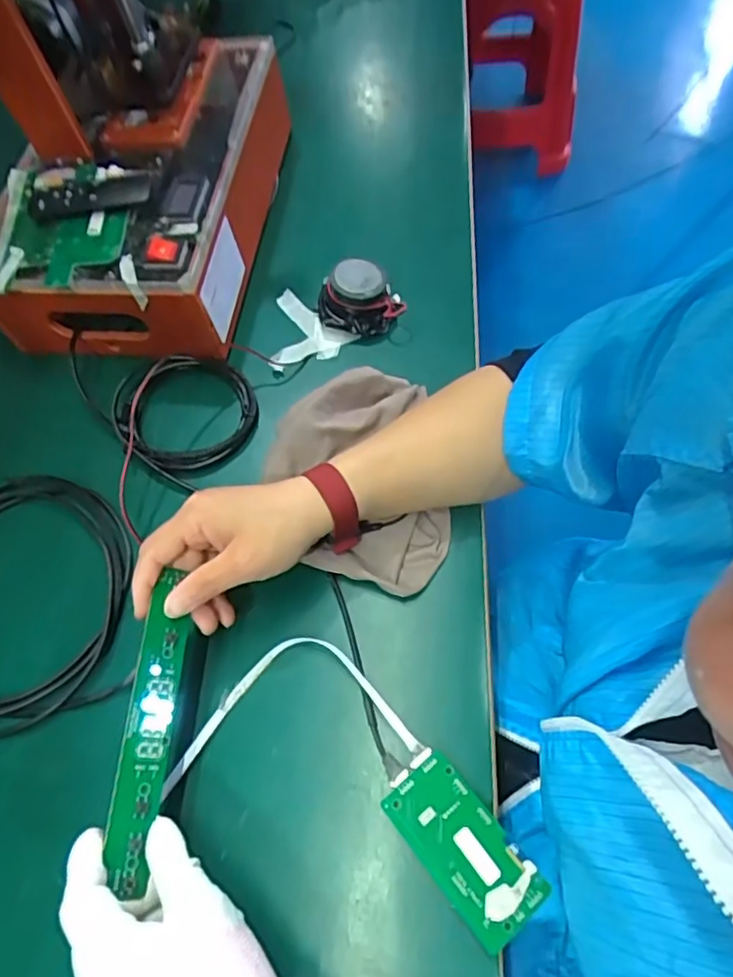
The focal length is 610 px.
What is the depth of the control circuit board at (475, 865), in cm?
36.2
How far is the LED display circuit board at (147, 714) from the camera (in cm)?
35.7
